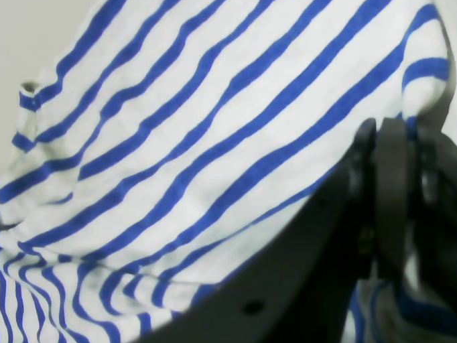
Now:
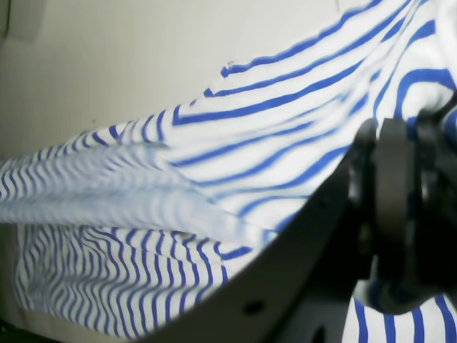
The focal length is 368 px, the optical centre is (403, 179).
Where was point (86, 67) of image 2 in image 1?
out of view
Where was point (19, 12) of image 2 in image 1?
out of view
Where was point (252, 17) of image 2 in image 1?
out of view
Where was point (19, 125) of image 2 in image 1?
out of view
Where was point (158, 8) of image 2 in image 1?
out of view
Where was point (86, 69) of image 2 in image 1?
out of view
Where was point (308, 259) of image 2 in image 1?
on the gripper
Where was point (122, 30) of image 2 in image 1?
out of view
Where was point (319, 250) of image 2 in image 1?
on the gripper
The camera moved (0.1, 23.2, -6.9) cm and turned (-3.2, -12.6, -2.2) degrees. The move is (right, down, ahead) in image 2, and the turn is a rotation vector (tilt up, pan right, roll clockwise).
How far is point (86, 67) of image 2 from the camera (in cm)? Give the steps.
Same point in image 1: out of view, so can't triangulate
Estimated depth ~ 39.1 cm
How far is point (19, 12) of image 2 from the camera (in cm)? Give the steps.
Same point in image 1: out of view, so can't triangulate
Estimated depth ~ 48.0 cm
